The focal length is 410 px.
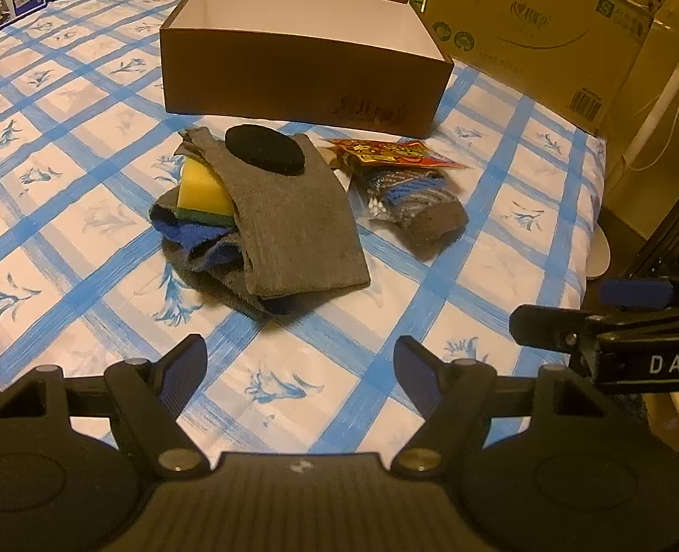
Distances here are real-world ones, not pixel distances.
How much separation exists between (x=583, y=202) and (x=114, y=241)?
0.589 metres

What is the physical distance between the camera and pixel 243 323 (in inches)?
12.76

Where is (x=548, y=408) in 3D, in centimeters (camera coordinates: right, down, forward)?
(4.4, 2.8, 7.5)

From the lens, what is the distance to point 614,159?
961 mm

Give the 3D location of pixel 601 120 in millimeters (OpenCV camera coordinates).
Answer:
(494, -271, 604)

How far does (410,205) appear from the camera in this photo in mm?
373

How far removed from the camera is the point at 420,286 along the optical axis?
37.9 centimetres

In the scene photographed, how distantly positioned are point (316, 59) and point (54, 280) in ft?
1.161

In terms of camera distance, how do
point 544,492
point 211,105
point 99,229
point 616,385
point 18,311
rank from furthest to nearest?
point 211,105 > point 99,229 > point 18,311 > point 616,385 > point 544,492

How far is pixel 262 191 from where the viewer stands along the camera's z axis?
308 millimetres

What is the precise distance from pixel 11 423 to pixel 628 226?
62.95 inches

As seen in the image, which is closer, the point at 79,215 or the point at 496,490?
the point at 496,490

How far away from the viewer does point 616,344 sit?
0.124m

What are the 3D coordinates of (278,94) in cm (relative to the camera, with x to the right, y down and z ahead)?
(-7.0, -21.2, 44.2)

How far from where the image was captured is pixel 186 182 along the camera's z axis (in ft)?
0.965

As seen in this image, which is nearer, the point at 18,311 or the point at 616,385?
the point at 616,385

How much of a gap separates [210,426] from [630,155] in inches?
45.12

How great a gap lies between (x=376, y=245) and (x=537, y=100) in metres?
0.514

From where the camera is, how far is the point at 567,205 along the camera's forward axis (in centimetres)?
49.3

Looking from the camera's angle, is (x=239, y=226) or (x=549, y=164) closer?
(x=239, y=226)

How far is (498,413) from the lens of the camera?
97 mm

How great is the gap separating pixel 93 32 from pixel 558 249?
2.737ft

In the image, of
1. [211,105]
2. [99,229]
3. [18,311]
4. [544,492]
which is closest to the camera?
[544,492]
